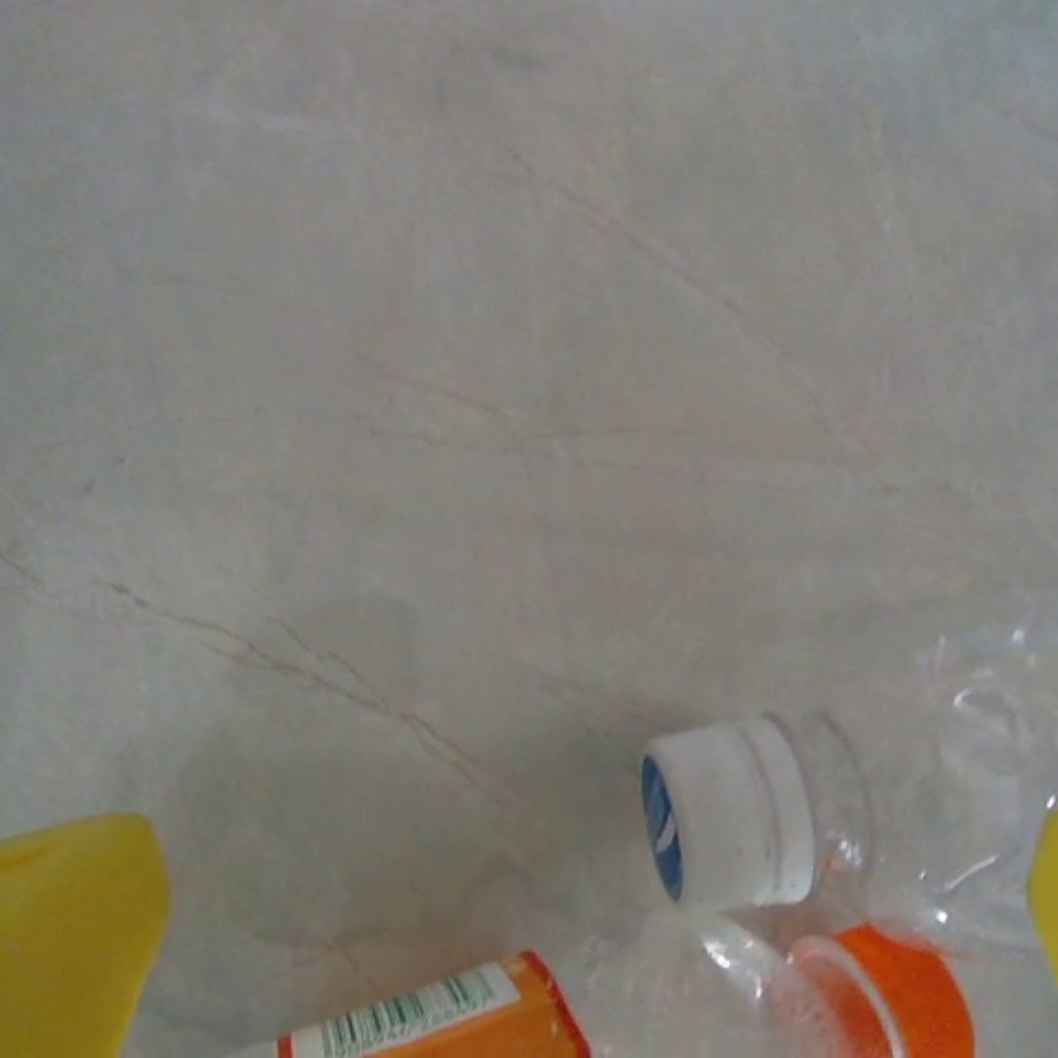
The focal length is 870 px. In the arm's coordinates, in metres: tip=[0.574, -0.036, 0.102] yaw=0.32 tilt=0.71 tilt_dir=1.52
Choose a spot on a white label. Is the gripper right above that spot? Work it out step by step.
White label: pixel (481, 990)
Where the gripper would land: (478, 794)
Error right in the image ≈ -0.004 m
Error up in the image ≈ -0.027 m
Image right, in the arm's axes = (cos(yaw), sin(yaw)) = (cos(0.32), sin(0.32)) = (0.949, 0.315)
Image up, in the arm's axes = (-sin(yaw), cos(yaw)) = (-0.315, 0.949)
Move = error right × image right + error up × image up = -0.004 × (0.949, 0.315) + (-0.027) × (-0.315, 0.949) = (0.005, -0.027) m
Target = tip + move = (0.574, -0.036) + (0.005, -0.027) = (0.579, -0.063) m
Distance to move = √(0.005² + (-0.027)²) = 0.027 m
Lined up (within 0.02 m)? 0.027 ≥ 0.02, so no
